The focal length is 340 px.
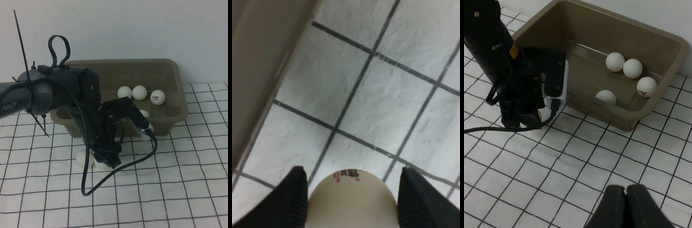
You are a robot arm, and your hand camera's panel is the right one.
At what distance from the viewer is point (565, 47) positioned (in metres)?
0.782

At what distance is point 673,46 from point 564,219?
0.381 metres

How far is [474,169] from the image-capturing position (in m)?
0.594

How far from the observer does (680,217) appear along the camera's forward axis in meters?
0.512

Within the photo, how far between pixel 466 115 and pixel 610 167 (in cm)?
29.7

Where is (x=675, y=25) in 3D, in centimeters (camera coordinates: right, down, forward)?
(18.7, -17.1, 64.0)

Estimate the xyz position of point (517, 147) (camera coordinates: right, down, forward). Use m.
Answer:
(-0.107, 0.061, 0.617)

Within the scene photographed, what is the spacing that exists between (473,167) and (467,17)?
0.964 ft

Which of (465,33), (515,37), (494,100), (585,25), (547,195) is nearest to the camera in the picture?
(465,33)

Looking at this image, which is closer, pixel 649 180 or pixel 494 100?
pixel 494 100

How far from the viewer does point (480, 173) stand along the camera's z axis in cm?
58.7

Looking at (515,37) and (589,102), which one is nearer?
(589,102)

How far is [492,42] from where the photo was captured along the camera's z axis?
416mm

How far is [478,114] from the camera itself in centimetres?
67.5

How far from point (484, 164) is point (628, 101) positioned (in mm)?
292

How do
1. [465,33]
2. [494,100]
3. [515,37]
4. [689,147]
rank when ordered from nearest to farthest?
[465,33] → [494,100] → [689,147] → [515,37]

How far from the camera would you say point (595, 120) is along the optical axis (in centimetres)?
64.6

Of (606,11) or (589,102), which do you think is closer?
(589,102)

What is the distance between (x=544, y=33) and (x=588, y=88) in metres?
0.149

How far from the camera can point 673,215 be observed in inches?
20.28

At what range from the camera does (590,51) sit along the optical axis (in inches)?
30.29

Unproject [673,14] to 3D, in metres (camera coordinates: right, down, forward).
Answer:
(0.180, -0.187, 0.626)
